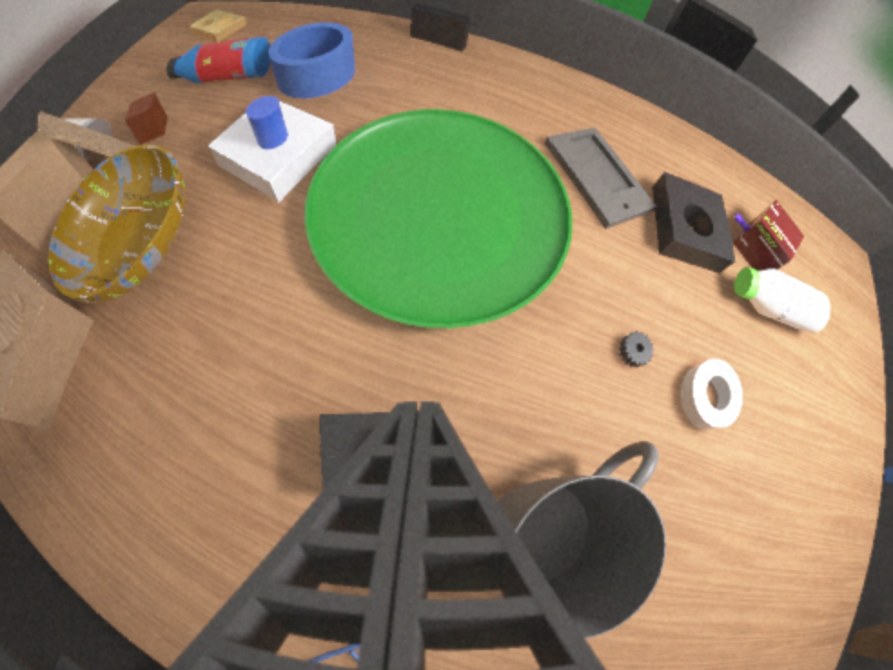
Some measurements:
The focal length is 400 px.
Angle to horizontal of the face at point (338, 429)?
0°
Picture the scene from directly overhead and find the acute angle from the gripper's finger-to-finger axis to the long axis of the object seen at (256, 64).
4°
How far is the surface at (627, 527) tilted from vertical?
3°
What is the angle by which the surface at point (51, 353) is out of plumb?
0°
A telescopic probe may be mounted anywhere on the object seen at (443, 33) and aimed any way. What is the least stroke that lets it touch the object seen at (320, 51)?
9.3 centimetres
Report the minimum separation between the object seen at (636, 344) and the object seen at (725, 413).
4.2 centimetres
